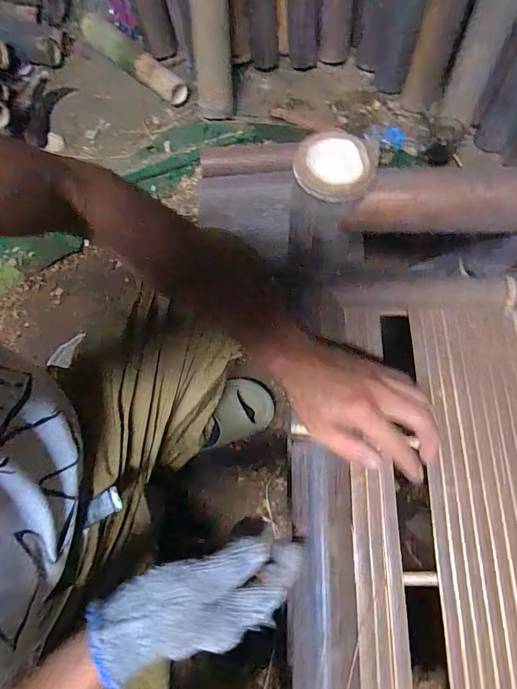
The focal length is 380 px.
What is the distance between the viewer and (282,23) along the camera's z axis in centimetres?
94.8

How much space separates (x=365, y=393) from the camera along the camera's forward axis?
311mm

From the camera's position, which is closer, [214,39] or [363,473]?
[363,473]

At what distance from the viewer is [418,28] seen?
86.2 centimetres

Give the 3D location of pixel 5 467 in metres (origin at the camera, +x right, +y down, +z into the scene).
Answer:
(-0.180, 0.087, 0.284)

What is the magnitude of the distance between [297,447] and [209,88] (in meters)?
0.97

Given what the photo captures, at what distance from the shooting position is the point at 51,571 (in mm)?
354

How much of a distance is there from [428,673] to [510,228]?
691 millimetres

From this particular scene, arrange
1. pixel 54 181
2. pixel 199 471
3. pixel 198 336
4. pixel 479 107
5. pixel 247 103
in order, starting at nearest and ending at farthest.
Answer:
pixel 54 181 → pixel 198 336 → pixel 199 471 → pixel 479 107 → pixel 247 103

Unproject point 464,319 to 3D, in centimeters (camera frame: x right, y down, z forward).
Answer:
(24.7, -3.0, 44.4)

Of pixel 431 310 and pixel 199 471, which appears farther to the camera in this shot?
pixel 199 471

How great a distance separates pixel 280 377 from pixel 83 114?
98.6 centimetres

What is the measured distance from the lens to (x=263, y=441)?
71.4cm

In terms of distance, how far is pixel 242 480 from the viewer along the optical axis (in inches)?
27.70

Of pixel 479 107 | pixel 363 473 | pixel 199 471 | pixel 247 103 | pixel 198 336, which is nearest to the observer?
pixel 363 473

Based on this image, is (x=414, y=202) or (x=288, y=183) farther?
(x=288, y=183)

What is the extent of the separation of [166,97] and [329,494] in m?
0.95

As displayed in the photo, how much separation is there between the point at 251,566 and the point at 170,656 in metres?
0.08

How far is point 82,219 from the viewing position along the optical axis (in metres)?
0.31

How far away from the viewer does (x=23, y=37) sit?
0.95 m

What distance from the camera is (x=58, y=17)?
95.3 centimetres

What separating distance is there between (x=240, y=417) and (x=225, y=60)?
872mm

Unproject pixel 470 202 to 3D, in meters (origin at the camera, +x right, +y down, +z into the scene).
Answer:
(0.202, -0.136, 0.349)
